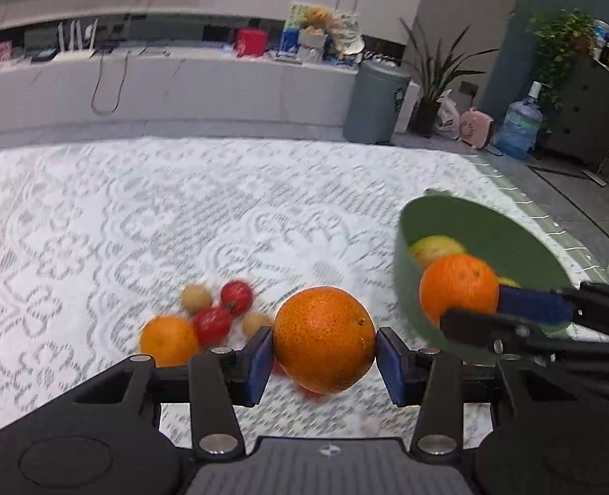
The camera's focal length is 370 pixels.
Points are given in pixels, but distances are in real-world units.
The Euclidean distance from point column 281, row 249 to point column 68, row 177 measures 31 cm.
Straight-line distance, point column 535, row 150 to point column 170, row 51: 259 cm.
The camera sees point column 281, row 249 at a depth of 39 cm.
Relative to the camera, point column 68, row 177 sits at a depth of 42 cm.
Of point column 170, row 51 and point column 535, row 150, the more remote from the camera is point column 535, row 150.
